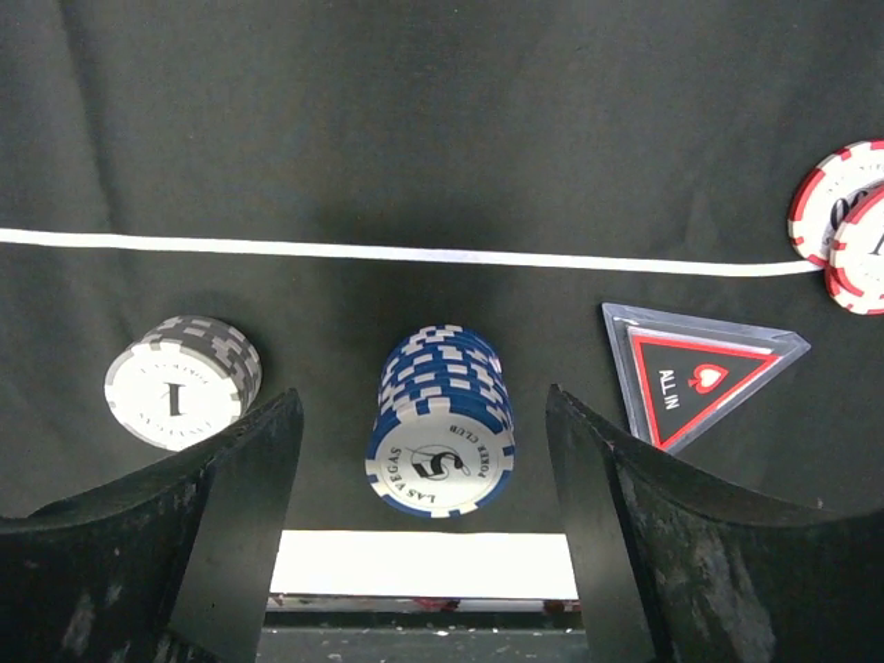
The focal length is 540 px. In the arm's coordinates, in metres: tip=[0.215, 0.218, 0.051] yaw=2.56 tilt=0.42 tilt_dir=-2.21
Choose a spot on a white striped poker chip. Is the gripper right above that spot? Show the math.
White striped poker chip: pixel (846, 176)
Where the gripper would land: (423, 405)
Error right in the picture ≈ 0.127 m
Error up in the picture ≈ 0.053 m
Picture right, in the arm's axes = (cos(yaw), sin(yaw)) = (cos(2.56), sin(2.56)) = (-0.836, 0.549)
Picture up, in the arm's axes = (-sin(yaw), cos(yaw)) = (-0.549, -0.836)
Move = error right · picture right + error up · picture up = 0.127 · (-0.836, 0.549) + 0.053 · (-0.549, -0.836) = (-0.135, 0.025) m
Goal = tip + move = (0.215, 0.218) + (-0.135, 0.025) = (0.080, 0.243) m
Distance to move = √((-0.135)² + 0.025²) = 0.137 m
Lined up (within 0.02 m)? 0.137 ≥ 0.02, so no
